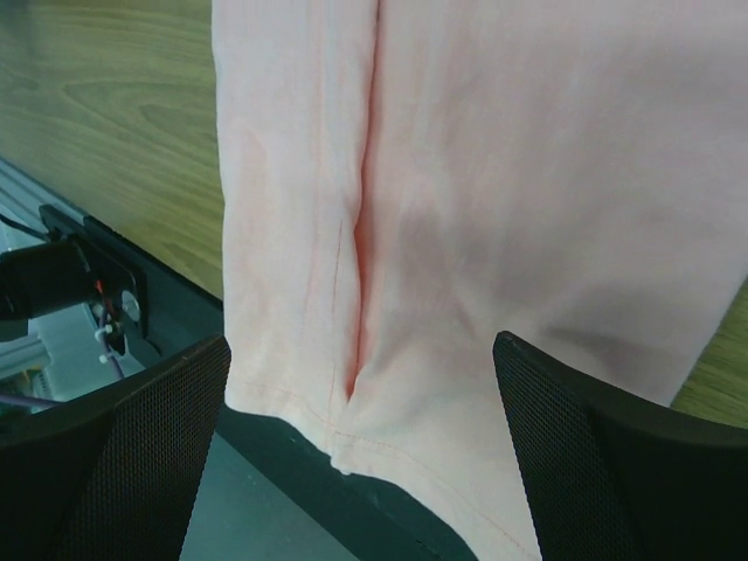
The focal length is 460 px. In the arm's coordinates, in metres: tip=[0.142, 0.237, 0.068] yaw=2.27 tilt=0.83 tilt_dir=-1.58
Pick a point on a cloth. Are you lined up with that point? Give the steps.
Cloth: at (450, 174)
Going straight down, the gripper lands at: (448, 291)
Error right in the image ≈ -0.001 m
Error up in the image ≈ 0.048 m
Image right, in the arm's axes = (cos(yaw), sin(yaw)) = (cos(2.27), sin(2.27)) = (-0.644, 0.765)
Image up, in the arm's axes = (-sin(yaw), cos(yaw)) = (-0.765, -0.644)
Move = error right × image right + error up × image up = -0.001 × (-0.644, 0.765) + 0.048 × (-0.765, -0.644) = (-0.036, -0.032) m
New position = tip + move = (0.142, 0.237) + (-0.036, -0.032) = (0.106, 0.205) m
Length of the move = √((-0.036)² + (-0.032)²) = 0.048 m
Lined up (within 0.02 m)? 0.048 ≥ 0.02, so no
